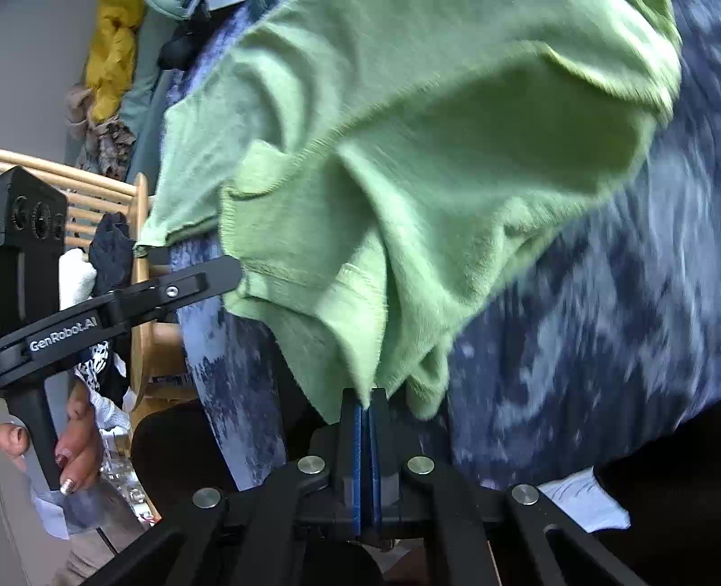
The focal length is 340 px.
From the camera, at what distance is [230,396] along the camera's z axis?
0.265 metres

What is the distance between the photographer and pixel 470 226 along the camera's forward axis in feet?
0.309

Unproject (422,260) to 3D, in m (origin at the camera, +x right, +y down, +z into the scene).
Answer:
(0.019, -0.016, 0.101)

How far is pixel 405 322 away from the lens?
3.96 inches

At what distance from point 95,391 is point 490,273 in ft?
1.980

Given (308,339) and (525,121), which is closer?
(525,121)

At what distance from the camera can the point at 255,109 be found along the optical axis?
8.38 inches

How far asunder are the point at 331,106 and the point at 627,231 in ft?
0.510

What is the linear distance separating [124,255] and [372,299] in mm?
493

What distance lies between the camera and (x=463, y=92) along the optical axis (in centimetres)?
10.2

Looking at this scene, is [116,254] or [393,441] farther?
[116,254]

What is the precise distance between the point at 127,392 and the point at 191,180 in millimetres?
416

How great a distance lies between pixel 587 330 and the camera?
0.310ft

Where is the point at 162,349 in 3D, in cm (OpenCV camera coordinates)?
(-29.1, 5.3, 42.7)

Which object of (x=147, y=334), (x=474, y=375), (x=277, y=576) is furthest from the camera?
(x=147, y=334)

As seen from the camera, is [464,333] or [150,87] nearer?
[464,333]

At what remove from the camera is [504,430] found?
0.384 ft

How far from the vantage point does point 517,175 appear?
0.091m

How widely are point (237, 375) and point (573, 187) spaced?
0.255m

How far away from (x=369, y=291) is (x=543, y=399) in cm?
7.4

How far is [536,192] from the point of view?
3.39 inches

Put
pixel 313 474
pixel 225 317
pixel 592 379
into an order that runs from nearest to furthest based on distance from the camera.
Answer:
pixel 313 474 < pixel 592 379 < pixel 225 317

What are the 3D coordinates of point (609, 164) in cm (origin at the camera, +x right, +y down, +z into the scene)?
(7.4, -4.4, 7.2)
